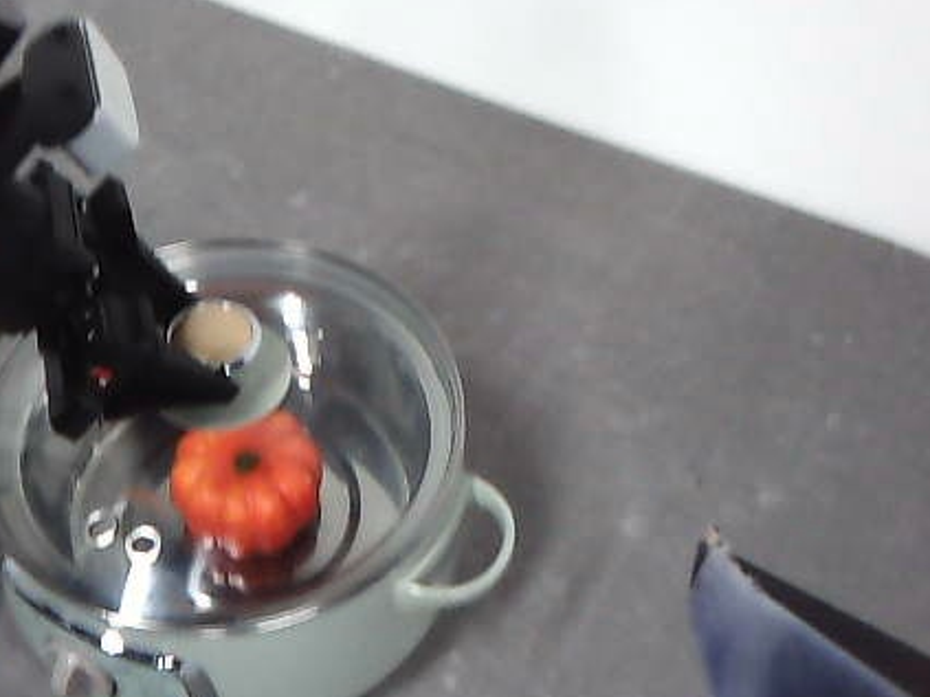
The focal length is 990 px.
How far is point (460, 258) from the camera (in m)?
0.751
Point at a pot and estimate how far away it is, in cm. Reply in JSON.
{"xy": [159, 629], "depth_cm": 42.0}
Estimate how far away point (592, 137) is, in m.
0.843
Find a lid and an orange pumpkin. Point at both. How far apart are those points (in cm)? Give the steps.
Lid: pixel (84, 515), depth ~ 56.3 cm
Orange pumpkin: pixel (247, 482), depth ~ 50.9 cm
Difference in the image plane ~ 10.1 cm
Depth difference = 56.3 - 50.9 = 5.4 cm
Total distance = sqrt(difference in the image plane**2 + depth difference**2) = sqrt(10.1**2 + 5.4**2) = 11.5 cm
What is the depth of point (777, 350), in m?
0.692
